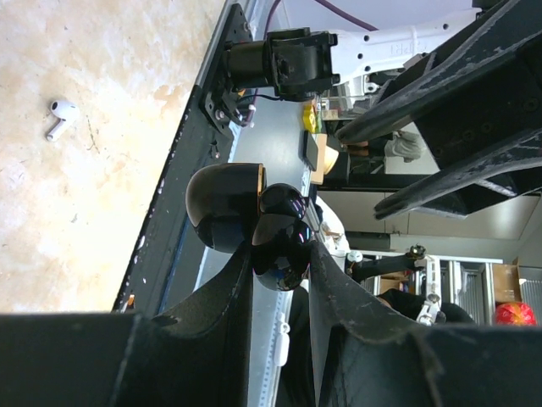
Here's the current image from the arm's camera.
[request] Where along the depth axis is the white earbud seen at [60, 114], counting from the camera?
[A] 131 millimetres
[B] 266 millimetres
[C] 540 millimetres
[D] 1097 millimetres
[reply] [B] 266 millimetres
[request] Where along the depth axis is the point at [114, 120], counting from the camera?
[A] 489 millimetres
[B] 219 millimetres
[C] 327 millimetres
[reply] [C] 327 millimetres
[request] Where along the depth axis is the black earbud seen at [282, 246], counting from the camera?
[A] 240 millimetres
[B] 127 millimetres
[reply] [B] 127 millimetres
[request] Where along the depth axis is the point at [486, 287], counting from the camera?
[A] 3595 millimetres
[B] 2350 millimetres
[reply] [A] 3595 millimetres
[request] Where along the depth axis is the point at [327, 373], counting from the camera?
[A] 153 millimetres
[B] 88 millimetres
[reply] [B] 88 millimetres
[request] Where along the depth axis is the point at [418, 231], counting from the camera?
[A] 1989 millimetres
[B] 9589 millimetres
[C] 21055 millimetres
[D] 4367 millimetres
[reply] [D] 4367 millimetres
